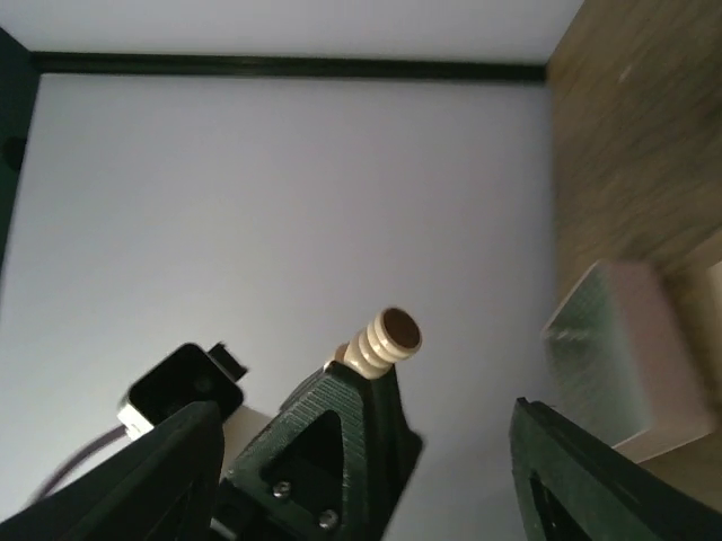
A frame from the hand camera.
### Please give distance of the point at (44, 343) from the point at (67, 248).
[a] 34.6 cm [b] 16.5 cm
[b]

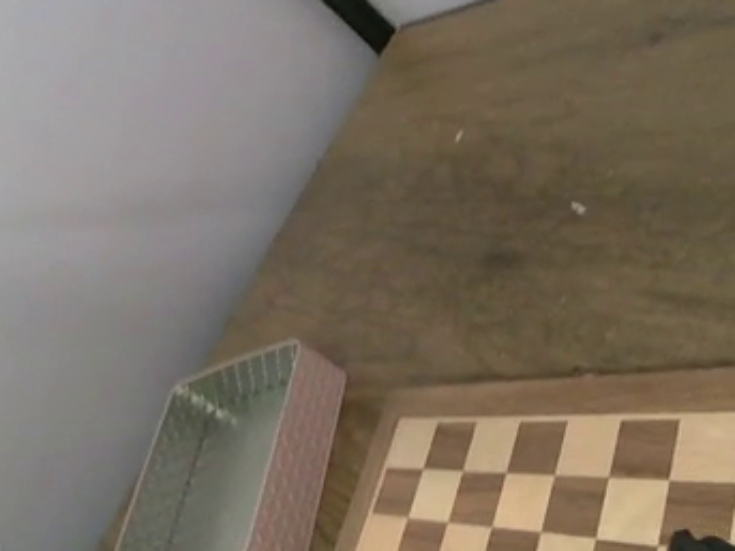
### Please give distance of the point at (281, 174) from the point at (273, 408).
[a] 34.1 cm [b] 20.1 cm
[a]

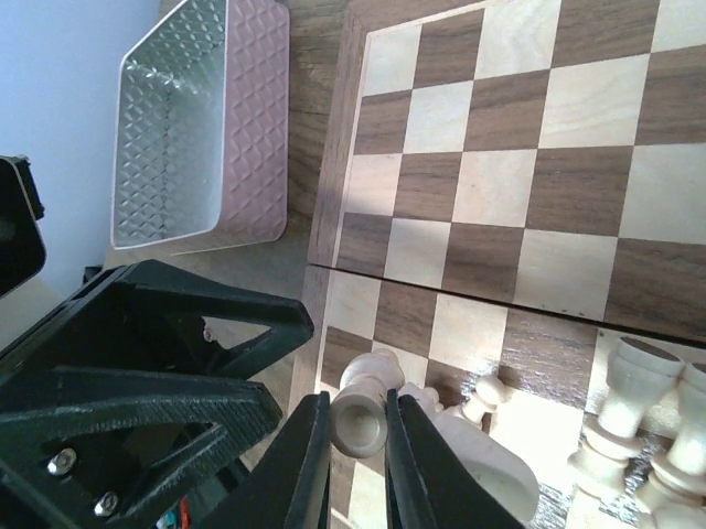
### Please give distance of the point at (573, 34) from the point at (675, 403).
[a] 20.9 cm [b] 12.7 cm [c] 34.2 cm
[b]

